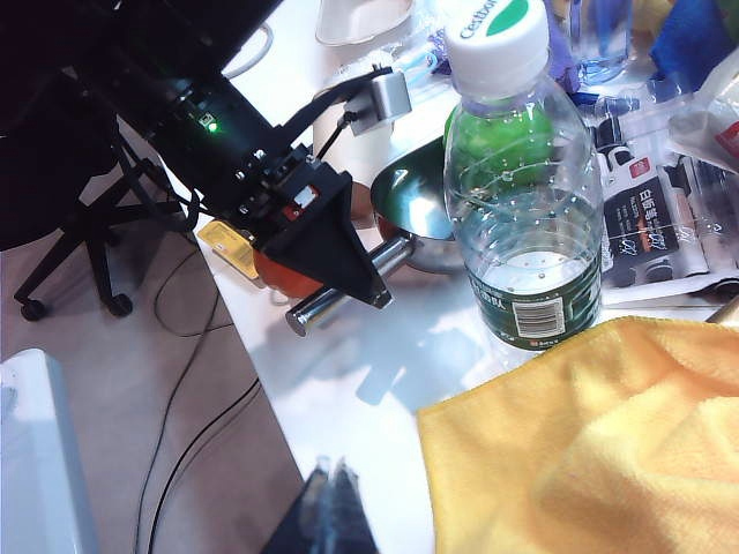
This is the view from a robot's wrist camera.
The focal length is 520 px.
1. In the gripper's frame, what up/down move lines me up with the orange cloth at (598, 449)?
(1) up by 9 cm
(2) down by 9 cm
(2)
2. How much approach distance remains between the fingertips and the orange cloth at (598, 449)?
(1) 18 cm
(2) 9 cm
(2)
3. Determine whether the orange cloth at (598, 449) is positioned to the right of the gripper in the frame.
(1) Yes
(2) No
(1)
